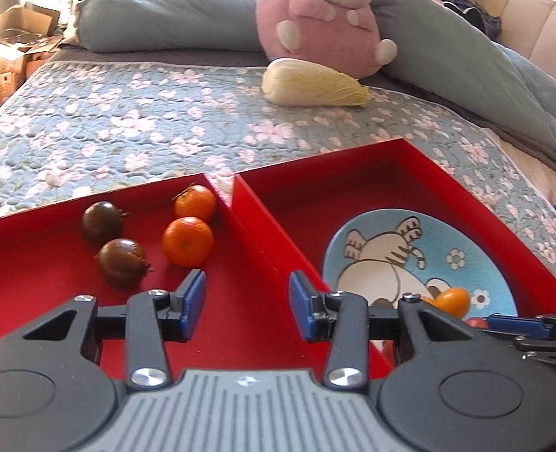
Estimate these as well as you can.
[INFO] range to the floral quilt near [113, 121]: 0.416 metres
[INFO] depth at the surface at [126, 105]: 0.454 metres
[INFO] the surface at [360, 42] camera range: 0.633 metres
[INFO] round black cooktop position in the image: round black cooktop not visible
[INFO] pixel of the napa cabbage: [315, 82]
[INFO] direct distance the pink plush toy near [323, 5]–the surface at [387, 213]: 0.514 metres
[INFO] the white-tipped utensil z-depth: no white-tipped utensil in this image
